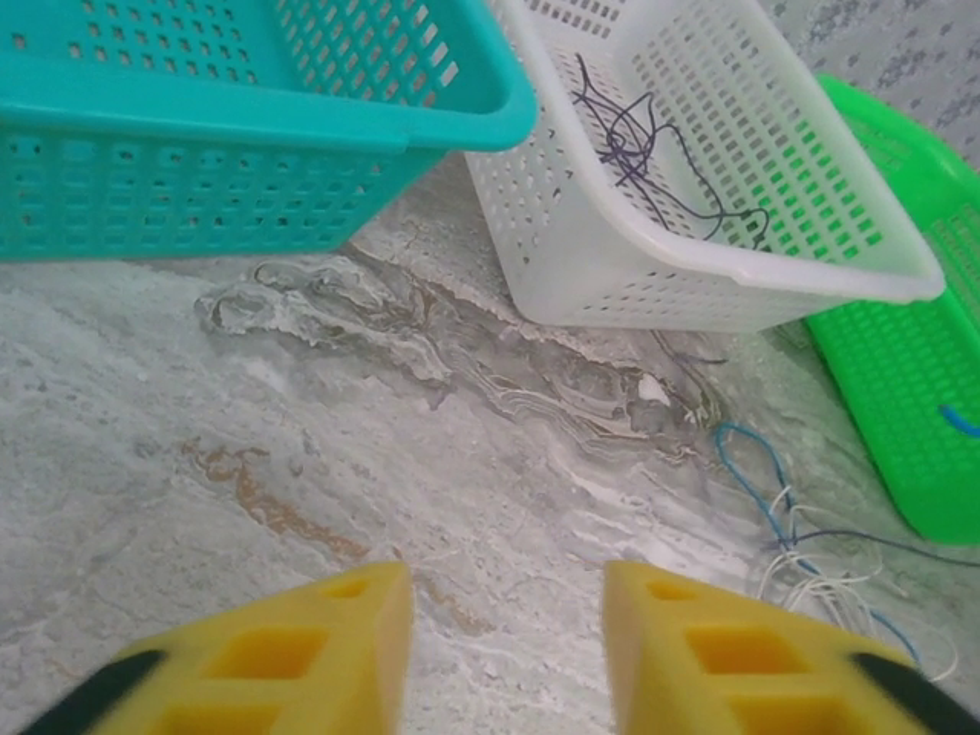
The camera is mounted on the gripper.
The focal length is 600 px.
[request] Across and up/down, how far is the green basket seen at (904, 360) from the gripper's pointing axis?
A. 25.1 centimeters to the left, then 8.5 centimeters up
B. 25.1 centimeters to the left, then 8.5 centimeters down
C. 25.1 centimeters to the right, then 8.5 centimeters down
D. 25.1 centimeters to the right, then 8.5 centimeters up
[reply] C
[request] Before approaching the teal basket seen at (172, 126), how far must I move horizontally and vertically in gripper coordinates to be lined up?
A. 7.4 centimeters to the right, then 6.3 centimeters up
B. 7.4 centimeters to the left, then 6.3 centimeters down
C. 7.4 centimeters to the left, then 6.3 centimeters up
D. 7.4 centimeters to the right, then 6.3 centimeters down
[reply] C
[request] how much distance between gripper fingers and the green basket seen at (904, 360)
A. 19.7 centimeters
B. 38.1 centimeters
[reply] B
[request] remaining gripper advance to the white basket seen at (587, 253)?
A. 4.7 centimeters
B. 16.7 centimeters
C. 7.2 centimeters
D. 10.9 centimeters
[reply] B
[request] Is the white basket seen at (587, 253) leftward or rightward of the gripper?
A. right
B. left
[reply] A
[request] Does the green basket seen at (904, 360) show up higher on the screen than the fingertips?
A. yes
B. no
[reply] A
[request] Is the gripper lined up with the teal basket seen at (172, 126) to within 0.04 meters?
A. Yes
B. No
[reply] B
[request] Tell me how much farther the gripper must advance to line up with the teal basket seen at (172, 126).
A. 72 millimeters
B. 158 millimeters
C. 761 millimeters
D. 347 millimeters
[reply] A
